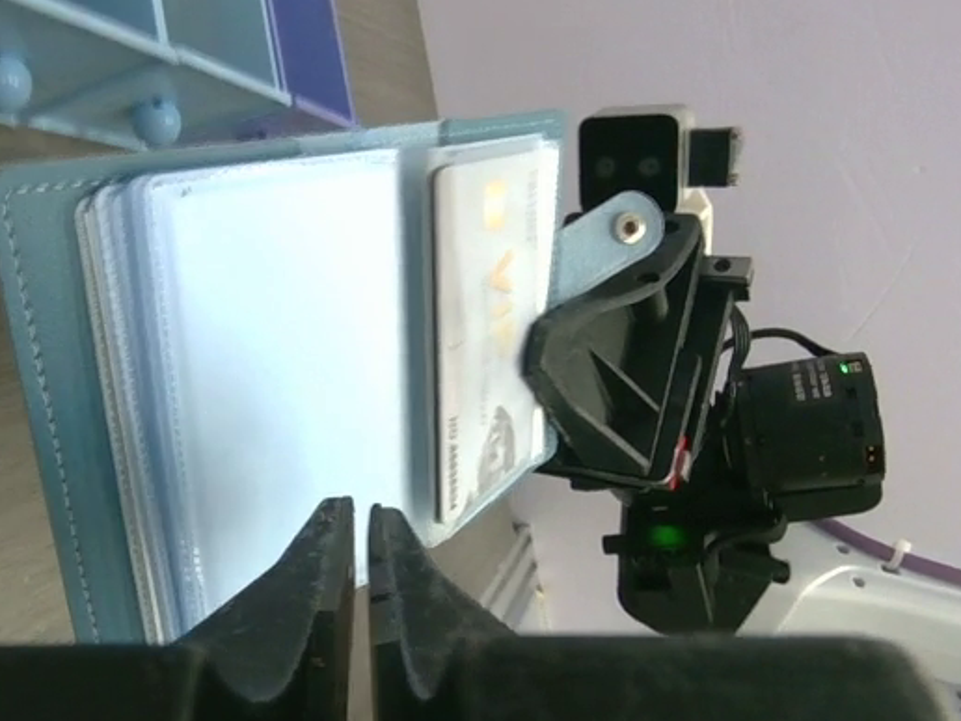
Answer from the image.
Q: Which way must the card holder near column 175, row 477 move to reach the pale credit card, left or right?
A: Right.
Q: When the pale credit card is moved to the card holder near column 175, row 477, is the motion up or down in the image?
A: Down.
